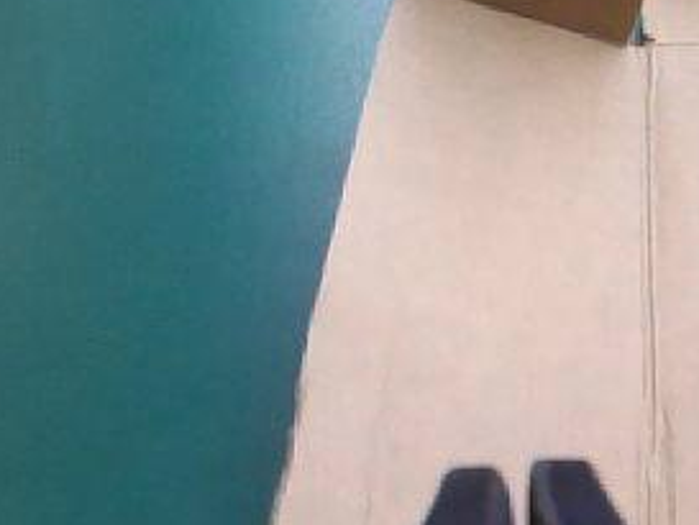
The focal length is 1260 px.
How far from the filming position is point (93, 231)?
0.452 m

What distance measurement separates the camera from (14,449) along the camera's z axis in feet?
1.242

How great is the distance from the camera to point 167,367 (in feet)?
1.306

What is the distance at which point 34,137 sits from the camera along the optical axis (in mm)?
497

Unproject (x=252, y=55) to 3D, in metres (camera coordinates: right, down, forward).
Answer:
(-0.040, -0.087, 0.534)

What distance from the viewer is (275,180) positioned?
46.7cm

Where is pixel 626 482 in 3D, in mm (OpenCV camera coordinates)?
(67, 53, 302)

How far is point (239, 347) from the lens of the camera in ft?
1.320

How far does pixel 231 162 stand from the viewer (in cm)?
47.7

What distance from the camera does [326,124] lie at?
49.3cm

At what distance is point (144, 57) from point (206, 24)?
1.37 inches

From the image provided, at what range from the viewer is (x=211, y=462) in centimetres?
36.8

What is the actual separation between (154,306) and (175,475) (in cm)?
7.2

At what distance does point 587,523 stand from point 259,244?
0.342 meters

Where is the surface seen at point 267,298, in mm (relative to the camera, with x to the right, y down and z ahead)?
(-26, 12, 419)
